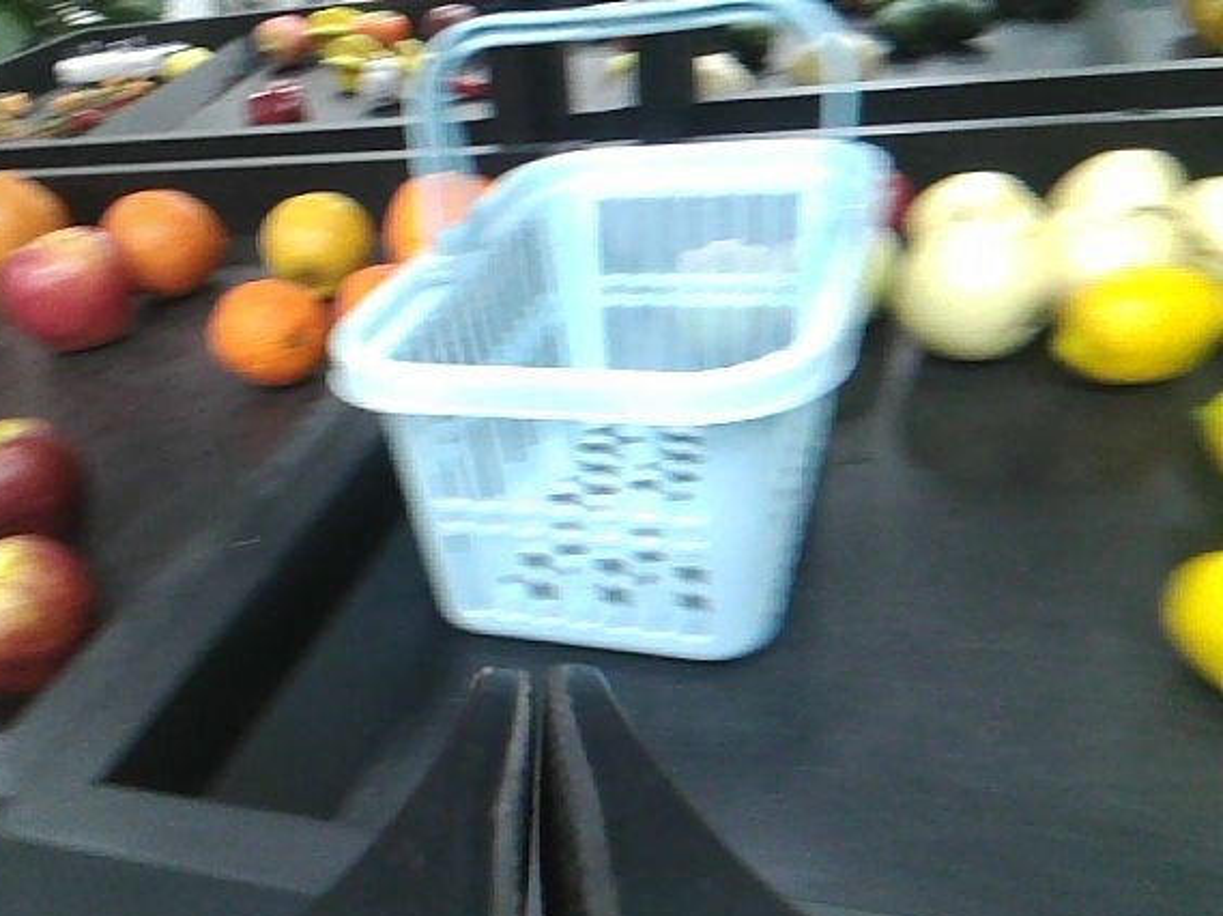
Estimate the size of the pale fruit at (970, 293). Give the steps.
True size ≈ 8.0 cm
Edges: (970, 224), (970, 360)
Size in pixels = 360 - 224 = 136 px
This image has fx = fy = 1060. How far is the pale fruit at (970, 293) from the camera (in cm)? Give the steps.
Distance from the camera = focal length * true size / size in pixels = 1060 * 8.0 / 136 = 62.4 cm
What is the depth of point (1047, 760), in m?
0.400
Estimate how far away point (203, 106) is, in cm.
160.5
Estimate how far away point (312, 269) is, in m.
0.861
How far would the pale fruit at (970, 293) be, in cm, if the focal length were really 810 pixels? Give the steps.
Distance from the camera = focal length * true size / size in pixels = 810 * 8.0 / 136 = 47.6 cm
